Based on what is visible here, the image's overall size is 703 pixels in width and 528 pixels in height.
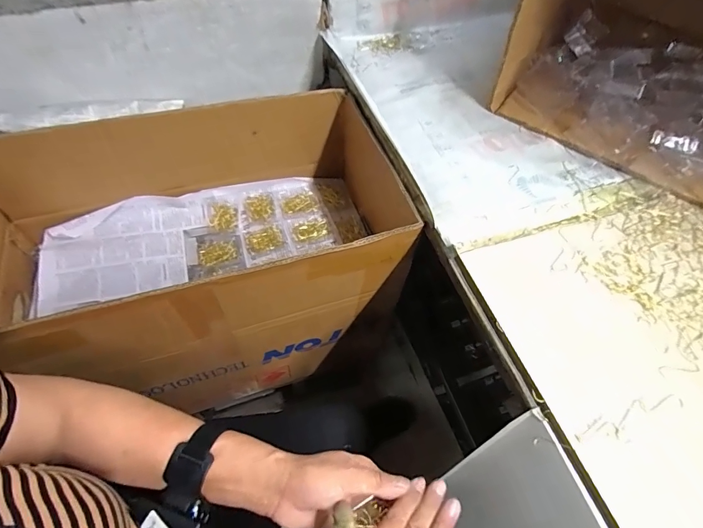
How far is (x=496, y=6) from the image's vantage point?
0.751 metres

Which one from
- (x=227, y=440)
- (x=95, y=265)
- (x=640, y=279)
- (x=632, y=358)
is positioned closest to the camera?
(x=227, y=440)

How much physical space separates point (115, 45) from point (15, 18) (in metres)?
0.120

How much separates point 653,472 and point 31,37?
922 mm

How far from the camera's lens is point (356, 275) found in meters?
0.548

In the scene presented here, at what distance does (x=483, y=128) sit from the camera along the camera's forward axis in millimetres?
588

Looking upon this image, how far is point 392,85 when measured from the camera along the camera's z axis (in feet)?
2.088

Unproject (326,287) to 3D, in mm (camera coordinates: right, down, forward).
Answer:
(-36, 33, 549)

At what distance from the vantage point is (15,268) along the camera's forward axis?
25.20 inches

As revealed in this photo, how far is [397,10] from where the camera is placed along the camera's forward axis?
0.702 meters

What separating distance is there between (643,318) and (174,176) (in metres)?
0.705

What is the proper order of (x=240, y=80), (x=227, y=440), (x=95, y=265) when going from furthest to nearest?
(x=240, y=80)
(x=95, y=265)
(x=227, y=440)

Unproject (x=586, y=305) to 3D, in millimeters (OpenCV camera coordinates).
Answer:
(261, 47, 430)

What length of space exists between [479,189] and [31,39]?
26.81 inches

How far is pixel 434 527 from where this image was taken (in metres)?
0.328

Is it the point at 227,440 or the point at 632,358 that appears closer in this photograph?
the point at 227,440

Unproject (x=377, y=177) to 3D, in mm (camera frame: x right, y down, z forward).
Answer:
(46, -154, 688)

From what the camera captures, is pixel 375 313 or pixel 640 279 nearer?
pixel 640 279

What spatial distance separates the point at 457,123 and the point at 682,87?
0.957 feet

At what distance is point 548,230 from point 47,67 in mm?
775

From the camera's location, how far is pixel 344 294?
0.586 m

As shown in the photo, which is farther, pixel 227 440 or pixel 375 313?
pixel 375 313

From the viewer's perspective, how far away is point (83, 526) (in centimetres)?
23.7
